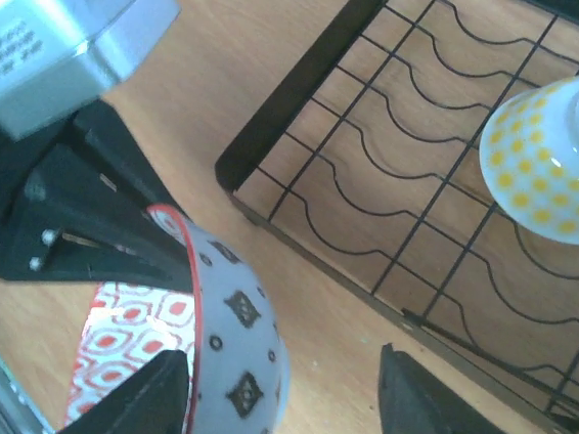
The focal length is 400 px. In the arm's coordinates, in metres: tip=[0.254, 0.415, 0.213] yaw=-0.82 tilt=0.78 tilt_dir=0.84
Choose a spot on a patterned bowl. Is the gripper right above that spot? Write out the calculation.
Patterned bowl: pixel (222, 324)
Going straight down, the gripper lands at: (293, 371)
Error right in the image ~ -0.015 m
Error up in the image ~ 0.011 m
Image right, in the arm's axes = (cos(yaw), sin(yaw)) = (cos(-0.82), sin(-0.82)) = (0.682, -0.731)
Image up, in the arm's axes = (-sin(yaw), cos(yaw)) = (0.731, 0.682)
Move = error right * image right + error up * image up = -0.015 * (0.682, -0.731) + 0.011 * (0.731, 0.682) = (-0.002, 0.018) m
New position = tip + move = (0.254, 0.415) + (-0.002, 0.018) = (0.252, 0.433) m
Length of the move = sqrt((-0.002)**2 + 0.018**2) = 0.018 m
Lined up (within 0.02 m)? 0.018 < 0.02, so yes
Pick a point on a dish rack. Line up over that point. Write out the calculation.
Dish rack: pixel (354, 164)
Going straight down, the gripper lands at: (293, 371)
Error right in the image ~ 0.038 m
Error up in the image ~ 0.155 m
Image right, in the arm's axes = (cos(yaw), sin(yaw)) = (cos(-0.82), sin(-0.82)) = (0.682, -0.731)
Image up, in the arm's axes = (-sin(yaw), cos(yaw)) = (0.731, 0.682)
Move = error right * image right + error up * image up = 0.038 * (0.682, -0.731) + 0.155 * (0.731, 0.682) = (0.139, 0.078) m
New position = tip + move = (0.254, 0.415) + (0.139, 0.078) = (0.393, 0.493) m
Length of the move = sqrt(0.139**2 + 0.078**2) = 0.159 m
Lined up before moving (within 0.02 m)? 0.159 >= 0.02, so no
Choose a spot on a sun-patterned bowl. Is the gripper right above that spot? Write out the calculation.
Sun-patterned bowl: pixel (545, 150)
Going straight down, the gripper lands at: (293, 371)
Error right in the image ~ 0.147 m
Error up in the image ~ 0.125 m
Image right, in the arm's axes = (cos(yaw), sin(yaw)) = (cos(-0.82), sin(-0.82)) = (0.682, -0.731)
Image up, in the arm's axes = (-sin(yaw), cos(yaw)) = (0.731, 0.682)
Move = error right * image right + error up * image up = 0.147 * (0.682, -0.731) + 0.125 * (0.731, 0.682) = (0.192, -0.022) m
New position = tip + move = (0.254, 0.415) + (0.192, -0.022) = (0.446, 0.393) m
Length of the move = sqrt(0.192**2 + (-0.022)**2) = 0.193 m
Lined up (within 0.02 m)? 0.193 >= 0.02, so no
